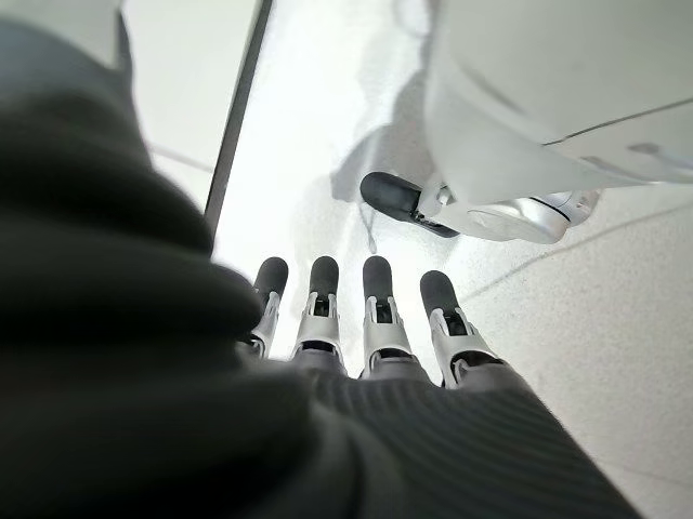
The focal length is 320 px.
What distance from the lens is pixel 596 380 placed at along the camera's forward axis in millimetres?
500

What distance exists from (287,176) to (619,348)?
1.964 feet

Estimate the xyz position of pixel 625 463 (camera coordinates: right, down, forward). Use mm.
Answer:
(487, 319, 497)

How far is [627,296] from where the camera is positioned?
0.488 meters

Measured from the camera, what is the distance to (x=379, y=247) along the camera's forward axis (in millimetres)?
551

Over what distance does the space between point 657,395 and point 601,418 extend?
0.300 ft

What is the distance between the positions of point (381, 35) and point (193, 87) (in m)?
0.336

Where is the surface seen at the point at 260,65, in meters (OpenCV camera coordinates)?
(-0.103, -0.350, 0.571)

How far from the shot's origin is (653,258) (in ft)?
1.577

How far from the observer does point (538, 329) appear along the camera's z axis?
512mm

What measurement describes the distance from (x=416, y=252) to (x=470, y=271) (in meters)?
0.091

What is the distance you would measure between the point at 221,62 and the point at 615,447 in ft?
2.756

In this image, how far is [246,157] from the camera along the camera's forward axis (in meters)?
0.580

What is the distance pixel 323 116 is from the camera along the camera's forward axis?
558 mm

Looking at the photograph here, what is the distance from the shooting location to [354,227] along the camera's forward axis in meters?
0.557

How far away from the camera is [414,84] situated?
542 millimetres

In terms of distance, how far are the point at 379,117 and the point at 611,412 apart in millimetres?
601

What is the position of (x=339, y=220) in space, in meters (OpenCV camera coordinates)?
(0.036, -0.074, 0.560)
